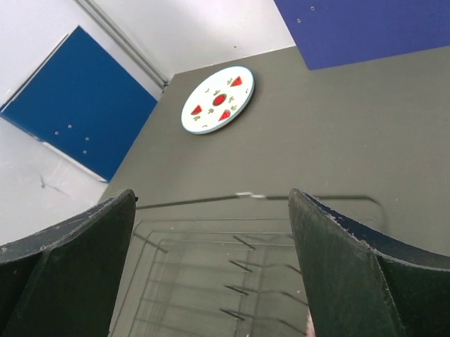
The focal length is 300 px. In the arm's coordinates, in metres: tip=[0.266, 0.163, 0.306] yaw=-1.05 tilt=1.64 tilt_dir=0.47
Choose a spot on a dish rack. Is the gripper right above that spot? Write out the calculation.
Dish rack: at (211, 271)
Spot straight below the gripper: (361, 333)
Error right in the image ~ -0.194 m
Error up in the image ~ 0.115 m
Image right, in the arm's axes = (cos(yaw), sin(yaw)) = (cos(-1.05), sin(-1.05)) = (0.498, -0.867)
Image up, in the arm's axes = (-sin(yaw), cos(yaw)) = (0.867, 0.498)
Move = error right * image right + error up * image up = -0.194 * (0.498, -0.867) + 0.115 * (0.867, 0.498) = (0.003, 0.225) m
New position = tip + move = (0.266, 0.163) + (0.003, 0.225) = (0.269, 0.388) m
Distance to move = sqrt(0.003**2 + 0.225**2) = 0.225 m
Lined up (within 0.02 m)? 0.225 >= 0.02, so no
